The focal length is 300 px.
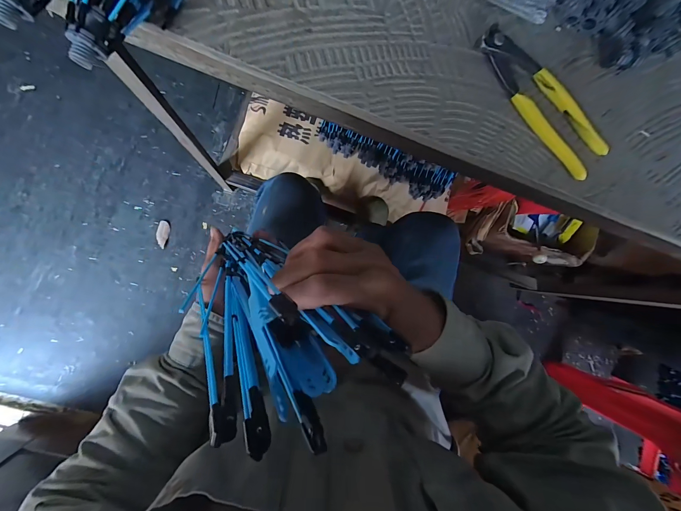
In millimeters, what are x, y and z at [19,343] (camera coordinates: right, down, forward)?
(-903, 247, 855)

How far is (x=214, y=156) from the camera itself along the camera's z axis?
0.949m

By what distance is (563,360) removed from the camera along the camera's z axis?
43.94 inches

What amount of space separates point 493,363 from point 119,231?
1.040 m

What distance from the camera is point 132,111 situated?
2.989ft

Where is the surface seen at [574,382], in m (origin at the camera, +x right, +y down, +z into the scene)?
(0.823, 0.445, 1.068)

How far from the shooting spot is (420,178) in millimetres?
787

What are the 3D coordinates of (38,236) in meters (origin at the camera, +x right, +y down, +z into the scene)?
(-0.865, -0.055, 0.869)

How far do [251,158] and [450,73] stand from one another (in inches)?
26.02

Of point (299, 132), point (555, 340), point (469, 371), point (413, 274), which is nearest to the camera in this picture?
point (469, 371)

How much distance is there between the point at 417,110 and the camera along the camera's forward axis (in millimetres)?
279

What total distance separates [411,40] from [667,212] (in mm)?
322

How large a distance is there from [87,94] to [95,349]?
2.462 ft

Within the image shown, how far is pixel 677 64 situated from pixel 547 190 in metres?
0.208

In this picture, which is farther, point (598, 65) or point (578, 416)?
point (598, 65)

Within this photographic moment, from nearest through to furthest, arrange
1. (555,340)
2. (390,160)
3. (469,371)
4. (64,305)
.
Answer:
(469,371)
(390,160)
(64,305)
(555,340)

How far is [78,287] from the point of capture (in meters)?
0.901

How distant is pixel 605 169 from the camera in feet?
1.024

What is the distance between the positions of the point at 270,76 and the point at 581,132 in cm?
30.4

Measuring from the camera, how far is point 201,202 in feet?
3.119

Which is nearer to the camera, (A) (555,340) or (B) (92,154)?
(B) (92,154)

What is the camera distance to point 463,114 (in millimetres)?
288

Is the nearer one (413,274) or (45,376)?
(413,274)
